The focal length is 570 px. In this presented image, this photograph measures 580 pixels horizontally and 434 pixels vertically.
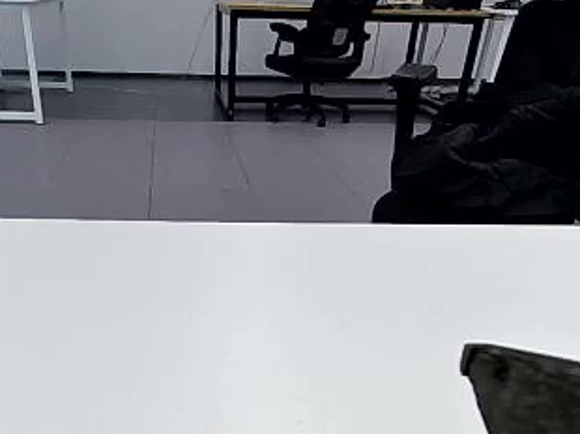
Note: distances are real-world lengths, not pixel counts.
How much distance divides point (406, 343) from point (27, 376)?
0.563 ft

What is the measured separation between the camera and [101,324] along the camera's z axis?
262 millimetres

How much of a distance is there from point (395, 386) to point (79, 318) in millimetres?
151

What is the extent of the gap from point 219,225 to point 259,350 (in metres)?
0.136

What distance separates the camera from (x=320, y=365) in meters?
0.245

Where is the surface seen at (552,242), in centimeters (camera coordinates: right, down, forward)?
(17.3, 1.9, 40.1)

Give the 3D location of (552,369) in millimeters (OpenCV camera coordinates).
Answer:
(36, 21, 80)

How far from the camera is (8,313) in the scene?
0.264 metres

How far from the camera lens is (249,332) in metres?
0.264

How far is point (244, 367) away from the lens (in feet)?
0.784

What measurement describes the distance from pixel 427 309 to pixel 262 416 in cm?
12.4

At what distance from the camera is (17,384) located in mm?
216

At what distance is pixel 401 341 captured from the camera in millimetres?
269

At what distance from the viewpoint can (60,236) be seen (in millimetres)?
341

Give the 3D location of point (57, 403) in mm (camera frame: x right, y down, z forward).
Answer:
(-92, 73, 209)

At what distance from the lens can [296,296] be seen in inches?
11.76
